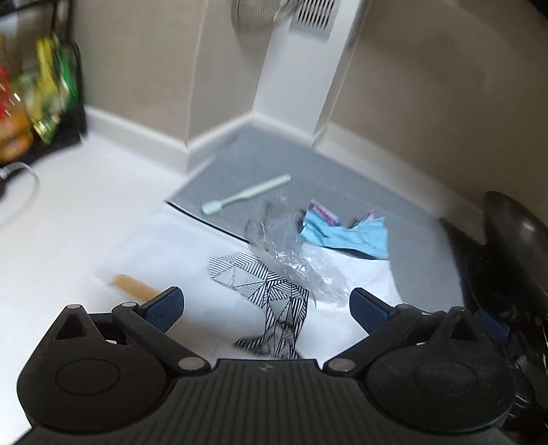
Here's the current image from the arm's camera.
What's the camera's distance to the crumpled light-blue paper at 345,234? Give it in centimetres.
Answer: 36.8
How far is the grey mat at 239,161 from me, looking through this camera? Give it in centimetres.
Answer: 45.7
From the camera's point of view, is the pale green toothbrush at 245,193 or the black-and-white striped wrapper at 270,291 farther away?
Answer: pale green toothbrush
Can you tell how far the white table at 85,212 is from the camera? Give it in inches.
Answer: 12.4
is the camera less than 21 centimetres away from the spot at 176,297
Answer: yes
